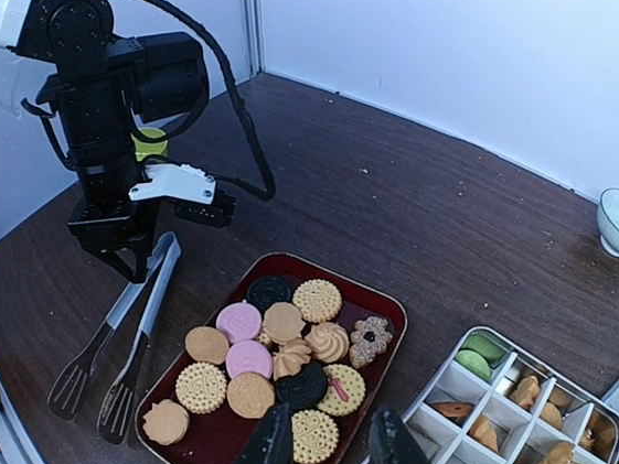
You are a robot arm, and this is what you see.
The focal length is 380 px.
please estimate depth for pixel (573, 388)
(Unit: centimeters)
24.5 centimeters
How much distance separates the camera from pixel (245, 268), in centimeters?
40.8 centimeters
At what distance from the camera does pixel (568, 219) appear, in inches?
17.8 inches
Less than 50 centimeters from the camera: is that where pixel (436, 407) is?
yes
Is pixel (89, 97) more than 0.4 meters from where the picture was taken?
no
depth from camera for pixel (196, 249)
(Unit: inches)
16.8 inches
